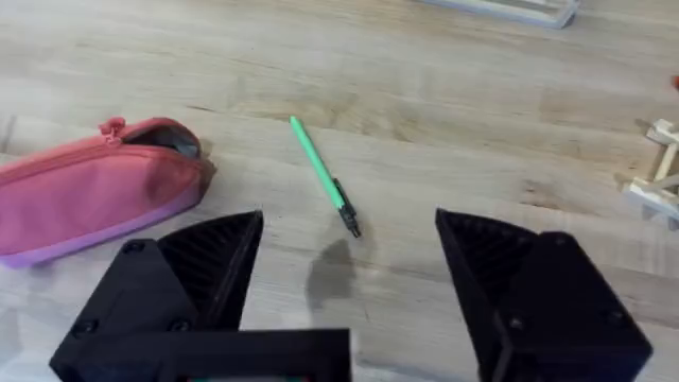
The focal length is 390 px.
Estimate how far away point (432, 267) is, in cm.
37.7
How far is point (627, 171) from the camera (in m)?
0.388
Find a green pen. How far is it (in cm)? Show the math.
Pixel: (331, 184)
Endpoints: (293, 116), (359, 235)
Apparent span = sqrt((359 - 293)**2 + (235 - 116)**2) = 136 px
Actual span ~ 14.5 cm
Distance from the camera = focal length * actual span / apparent span = 390 * 14.5 / 136 = 41.6 cm
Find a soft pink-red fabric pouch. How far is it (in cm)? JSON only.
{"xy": [98, 187], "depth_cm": 34.0}
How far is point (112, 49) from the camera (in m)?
0.457
